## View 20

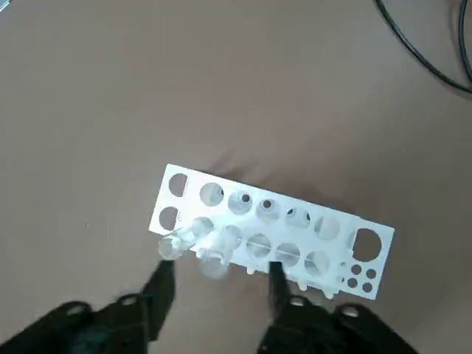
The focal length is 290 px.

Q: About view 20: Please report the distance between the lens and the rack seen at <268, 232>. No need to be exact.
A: 27 cm
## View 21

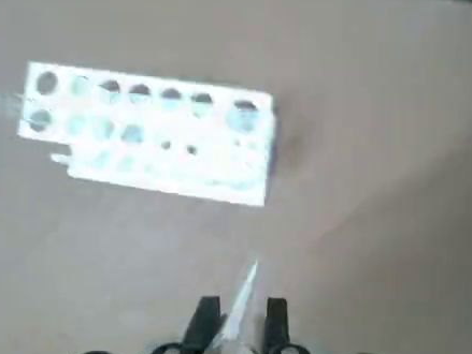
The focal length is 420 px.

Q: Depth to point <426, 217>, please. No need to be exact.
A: 42 cm
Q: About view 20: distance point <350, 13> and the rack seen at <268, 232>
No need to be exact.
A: 30 cm
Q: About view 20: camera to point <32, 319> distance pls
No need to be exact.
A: 39 cm
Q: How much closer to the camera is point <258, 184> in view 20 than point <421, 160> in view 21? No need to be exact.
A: 6 cm
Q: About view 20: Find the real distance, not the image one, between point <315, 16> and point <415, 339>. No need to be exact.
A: 42 cm
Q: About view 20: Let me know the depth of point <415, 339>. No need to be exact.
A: 35 cm
